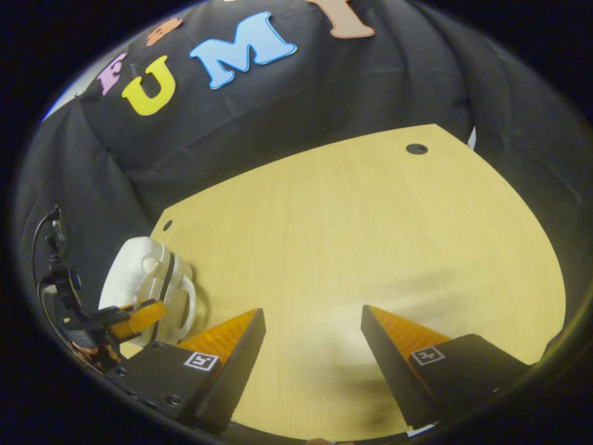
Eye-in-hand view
> need distance pixel (x=445, y=220) to the suitcase located at (x=146, y=278)
A. 0.778 metres B. 0.478 metres
B.
> I'd like the distance from the camera to the suitcase located at (x=146, y=278).
A. 0.386 metres B. 0.137 metres C. 0.081 metres D. 0.230 metres
D.
> Could you figure out which of pixel (x=186, y=248) and pixel (x=332, y=120) is farther away?
A. pixel (x=186, y=248) B. pixel (x=332, y=120)
B.
